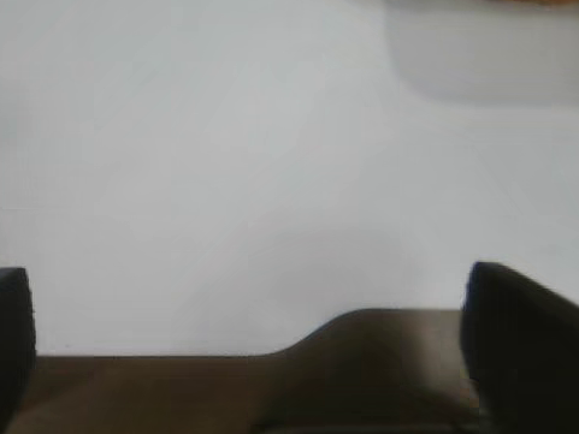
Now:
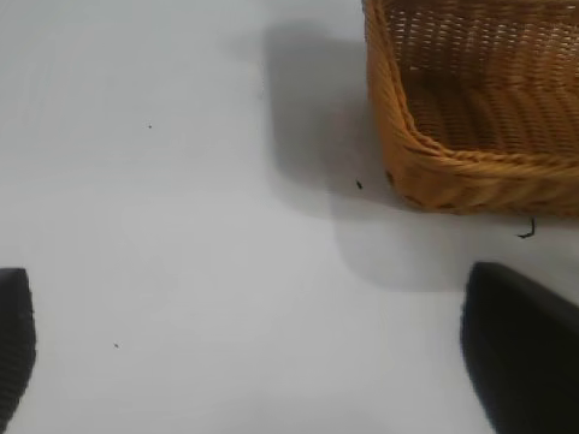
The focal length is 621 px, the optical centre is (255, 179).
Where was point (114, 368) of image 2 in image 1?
[123, 183]
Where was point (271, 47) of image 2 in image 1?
out of view
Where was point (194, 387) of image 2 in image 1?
[212, 207]
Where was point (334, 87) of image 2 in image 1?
out of view
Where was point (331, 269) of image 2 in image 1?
[377, 73]
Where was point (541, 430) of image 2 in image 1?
on the gripper
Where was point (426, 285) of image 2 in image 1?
[488, 96]
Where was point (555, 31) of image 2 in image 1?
out of view
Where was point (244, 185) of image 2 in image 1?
out of view
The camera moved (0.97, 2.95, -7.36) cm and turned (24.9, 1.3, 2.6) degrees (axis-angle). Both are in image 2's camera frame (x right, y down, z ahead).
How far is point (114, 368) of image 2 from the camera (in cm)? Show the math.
Same point in image 1: (123, 183)
Lens distortion: small
Without the rotation = (123, 183) rotated by (-24.9, -1.3, -2.6) degrees = (100, 480)
Disparity in y = 480 - 368 = 112 px
Pixels from centre = 480 - 179 = 301 px
Depth = (focal length · move down - pixels from centre · move ahead) / disparity = (621 · 2.95 - 301 · (-7.36)) / 112 = (1831.95 - (-2215.36)) / 112 = 4047.31 / 112 = 36.1 cm
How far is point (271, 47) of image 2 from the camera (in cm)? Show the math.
Same point in image 1: out of view, so can't triangulate
Depth by eye ≈ 55.1 cm
